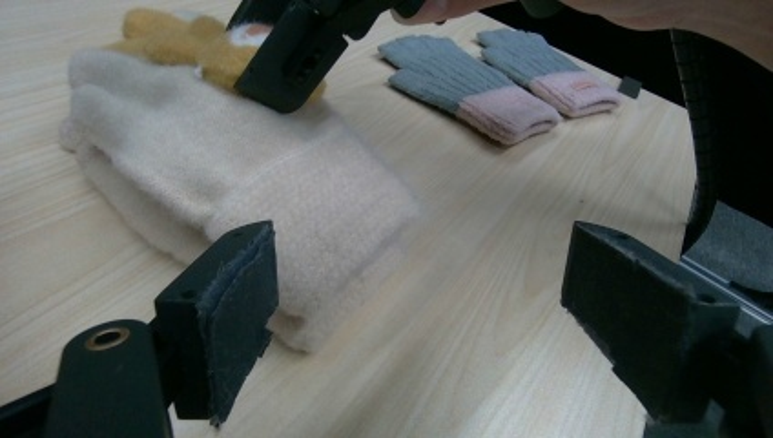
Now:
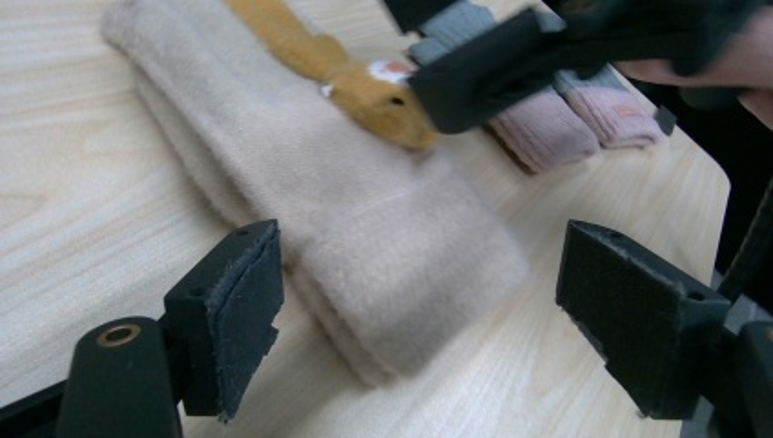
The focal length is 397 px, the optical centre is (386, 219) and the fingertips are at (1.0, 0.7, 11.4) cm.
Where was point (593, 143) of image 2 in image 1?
[552, 113]
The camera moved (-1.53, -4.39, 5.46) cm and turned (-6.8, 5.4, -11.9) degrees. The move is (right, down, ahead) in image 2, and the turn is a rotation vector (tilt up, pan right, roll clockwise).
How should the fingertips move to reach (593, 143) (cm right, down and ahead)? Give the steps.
Match in image 1: (552, 113)
Lens distortion: small
Without the rotation = (552, 113) rotated by (6.8, -5.4, 11.9) degrees = (537, 99)
Shift in x = 537 - 593 = -56 px
Pixels from centre = 537 - 386 = 151 px
Depth = (focal length × move right - pixels from centre × move ahead) / shift = (397 × (-1.53) - 151 × 5.46) / (-56) = (-607.41 - 824.46) / (-56) = -1431.87 / (-56) = 25.6 cm
Right of the camera = (x - centre x) × depth / focal length = (593 - 386) × 25.6 / 397 = 13.3 cm
Down from the camera = (y - centre y) × depth / focal length = (143 - 219) × 25.6 / 397 = -4.9 cm
From the fingertips = (right, down, depth) - fingertips = (13.3, -4.9, 25.6) - (1.0, 0.7, 11.4) = (12.3, -5.6, 14.2) cm
Is that point where the fingertips would close? no
